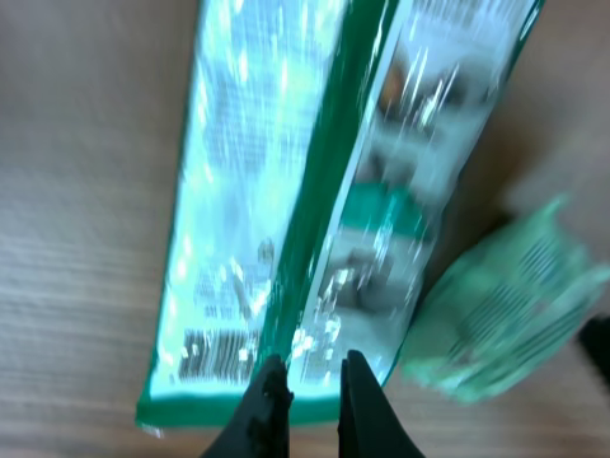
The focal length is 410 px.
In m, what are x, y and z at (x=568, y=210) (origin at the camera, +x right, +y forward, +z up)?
(0.149, 0.227, 0.010)

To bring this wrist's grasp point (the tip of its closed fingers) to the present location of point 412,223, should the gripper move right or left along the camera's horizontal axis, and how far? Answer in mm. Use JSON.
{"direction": "right", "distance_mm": 49}

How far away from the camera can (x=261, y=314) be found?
0.201m

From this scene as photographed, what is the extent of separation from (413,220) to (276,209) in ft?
0.213

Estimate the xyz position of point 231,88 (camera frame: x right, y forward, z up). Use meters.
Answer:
(-0.028, 0.157, 0.053)

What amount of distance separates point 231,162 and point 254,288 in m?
0.061

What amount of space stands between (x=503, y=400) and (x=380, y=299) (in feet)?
0.501

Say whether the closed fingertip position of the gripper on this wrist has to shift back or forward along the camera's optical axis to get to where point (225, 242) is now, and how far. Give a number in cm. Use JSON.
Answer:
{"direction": "forward", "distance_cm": 8.7}

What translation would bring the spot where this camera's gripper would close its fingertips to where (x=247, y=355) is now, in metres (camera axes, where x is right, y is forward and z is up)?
(-0.031, 0.111, -0.029)

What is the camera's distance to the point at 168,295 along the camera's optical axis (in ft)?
0.608

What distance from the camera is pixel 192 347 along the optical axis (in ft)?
0.649

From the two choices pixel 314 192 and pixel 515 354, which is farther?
pixel 515 354

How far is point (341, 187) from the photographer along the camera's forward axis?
0.609 ft

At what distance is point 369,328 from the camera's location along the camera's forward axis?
0.220m

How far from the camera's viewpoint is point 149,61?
0.161 m

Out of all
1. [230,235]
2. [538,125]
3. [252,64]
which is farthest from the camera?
[538,125]

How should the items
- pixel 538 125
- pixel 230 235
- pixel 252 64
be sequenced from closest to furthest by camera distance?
pixel 252 64 → pixel 230 235 → pixel 538 125

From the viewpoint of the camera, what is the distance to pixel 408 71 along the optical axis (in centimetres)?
16.8

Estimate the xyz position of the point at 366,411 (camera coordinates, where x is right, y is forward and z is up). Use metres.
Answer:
(0.010, 0.067, -0.030)

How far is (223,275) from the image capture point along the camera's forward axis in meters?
0.188

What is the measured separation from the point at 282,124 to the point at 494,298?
134mm

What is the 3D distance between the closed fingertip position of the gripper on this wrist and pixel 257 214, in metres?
0.098

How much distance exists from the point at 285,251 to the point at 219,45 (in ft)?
0.297

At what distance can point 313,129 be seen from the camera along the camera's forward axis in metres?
0.171

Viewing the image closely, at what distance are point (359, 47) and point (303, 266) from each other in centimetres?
9.9

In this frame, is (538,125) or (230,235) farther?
(538,125)
